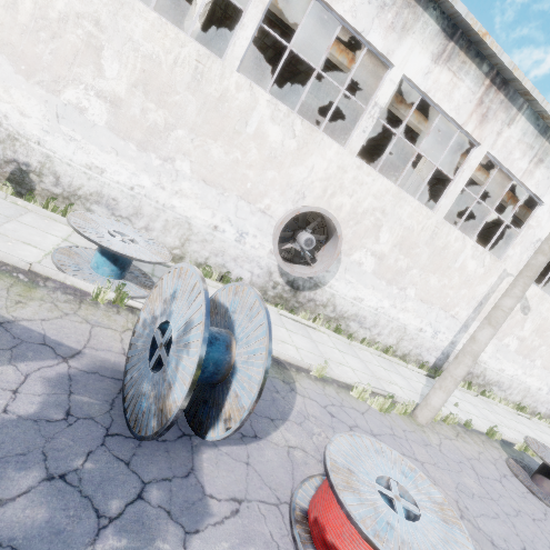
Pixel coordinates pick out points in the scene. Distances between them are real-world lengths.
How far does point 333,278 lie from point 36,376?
366 inches

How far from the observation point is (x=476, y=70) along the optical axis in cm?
1083

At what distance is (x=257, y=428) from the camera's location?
554 centimetres

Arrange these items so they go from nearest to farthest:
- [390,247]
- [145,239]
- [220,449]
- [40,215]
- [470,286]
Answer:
[220,449], [145,239], [40,215], [390,247], [470,286]

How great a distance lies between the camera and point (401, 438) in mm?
7736

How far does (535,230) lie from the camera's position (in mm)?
13487

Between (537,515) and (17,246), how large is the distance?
12490 mm

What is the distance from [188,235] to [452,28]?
968 cm

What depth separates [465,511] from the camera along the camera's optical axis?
628 cm

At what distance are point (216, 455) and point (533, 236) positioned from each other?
580 inches

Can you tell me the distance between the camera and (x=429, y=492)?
459 centimetres

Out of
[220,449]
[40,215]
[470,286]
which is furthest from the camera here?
[470,286]

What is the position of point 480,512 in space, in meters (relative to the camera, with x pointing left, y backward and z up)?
(-4.02, -6.51, -4.65)

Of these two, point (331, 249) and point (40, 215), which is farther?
point (331, 249)

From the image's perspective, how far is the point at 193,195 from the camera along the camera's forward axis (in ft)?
33.7

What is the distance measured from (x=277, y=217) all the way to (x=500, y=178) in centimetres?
1524

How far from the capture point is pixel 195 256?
428 inches

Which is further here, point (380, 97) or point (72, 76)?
point (380, 97)

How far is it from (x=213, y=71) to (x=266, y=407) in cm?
824

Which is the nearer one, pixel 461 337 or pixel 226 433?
pixel 226 433

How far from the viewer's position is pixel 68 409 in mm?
4175

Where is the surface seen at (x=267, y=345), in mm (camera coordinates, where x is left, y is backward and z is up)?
(79, -4066, -815)

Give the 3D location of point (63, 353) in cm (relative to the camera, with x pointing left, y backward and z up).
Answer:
(286, -498, -109)
